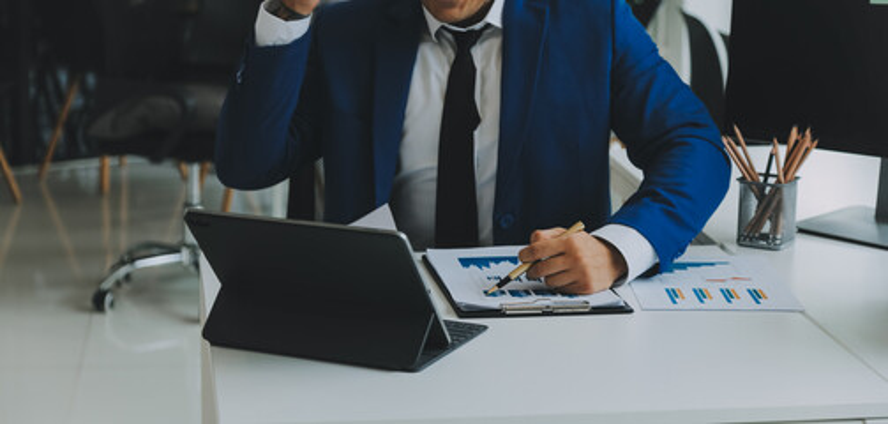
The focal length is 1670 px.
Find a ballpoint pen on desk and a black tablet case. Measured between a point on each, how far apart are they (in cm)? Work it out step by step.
Ballpoint pen on desk: at (530, 264), depth ~ 179.8 cm
Black tablet case: at (316, 292), depth ~ 165.5 cm
Gap in the image plane ~ 22.0 cm
Depth gap = 179.8 - 165.5 = 14.3 cm
Straight-line distance = sqrt(gap in the image plane**2 + depth gap**2) = sqrt(22.0**2 + 14.3**2) = 26.2 cm
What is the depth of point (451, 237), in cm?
215.9
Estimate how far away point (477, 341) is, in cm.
167.3
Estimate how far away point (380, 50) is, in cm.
214.4
